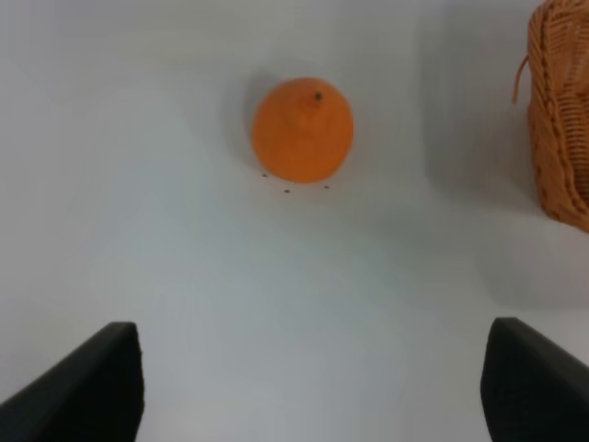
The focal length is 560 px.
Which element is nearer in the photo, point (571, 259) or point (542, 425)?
point (542, 425)

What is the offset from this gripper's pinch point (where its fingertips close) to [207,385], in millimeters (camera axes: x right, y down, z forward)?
(-74, 93, 304)

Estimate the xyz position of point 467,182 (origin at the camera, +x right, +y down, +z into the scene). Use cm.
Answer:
(14.4, -3.6, 48.3)

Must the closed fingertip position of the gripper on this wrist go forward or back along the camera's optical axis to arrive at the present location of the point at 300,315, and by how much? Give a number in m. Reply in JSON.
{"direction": "forward", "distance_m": 0.322}

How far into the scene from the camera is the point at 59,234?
1.490 feet

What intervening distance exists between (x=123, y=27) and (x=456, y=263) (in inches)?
14.20

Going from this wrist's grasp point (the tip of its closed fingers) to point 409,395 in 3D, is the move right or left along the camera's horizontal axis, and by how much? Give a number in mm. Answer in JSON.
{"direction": "right", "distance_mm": 82}

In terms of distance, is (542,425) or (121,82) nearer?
(542,425)

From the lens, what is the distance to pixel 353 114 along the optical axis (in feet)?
1.632

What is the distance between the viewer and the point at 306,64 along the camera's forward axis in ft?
1.668

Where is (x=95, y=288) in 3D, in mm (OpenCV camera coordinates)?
(-161, 51, 444)

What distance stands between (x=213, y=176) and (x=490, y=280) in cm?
24.6

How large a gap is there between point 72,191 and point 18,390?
0.159 m

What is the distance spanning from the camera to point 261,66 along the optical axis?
506 mm

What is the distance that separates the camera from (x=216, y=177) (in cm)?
47.5

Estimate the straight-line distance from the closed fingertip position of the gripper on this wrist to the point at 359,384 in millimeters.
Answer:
327

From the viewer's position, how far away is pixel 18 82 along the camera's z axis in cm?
49.0

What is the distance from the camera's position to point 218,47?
510mm

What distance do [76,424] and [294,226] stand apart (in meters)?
0.376

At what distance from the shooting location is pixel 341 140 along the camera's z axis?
17.24 inches

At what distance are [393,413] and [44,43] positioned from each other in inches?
17.06

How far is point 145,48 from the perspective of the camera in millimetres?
506

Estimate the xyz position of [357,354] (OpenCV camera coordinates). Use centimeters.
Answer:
(4.6, 10.3, 43.9)

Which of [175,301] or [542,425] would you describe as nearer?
[542,425]

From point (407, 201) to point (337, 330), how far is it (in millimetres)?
125
